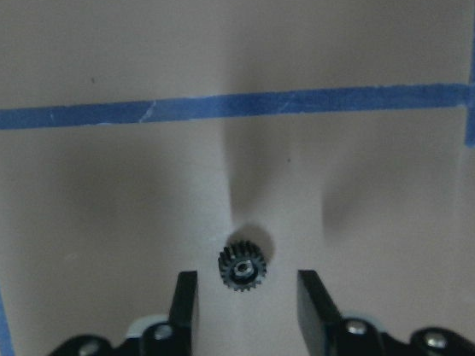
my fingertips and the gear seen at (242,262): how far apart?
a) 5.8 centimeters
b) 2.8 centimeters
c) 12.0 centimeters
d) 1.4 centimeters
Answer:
b)
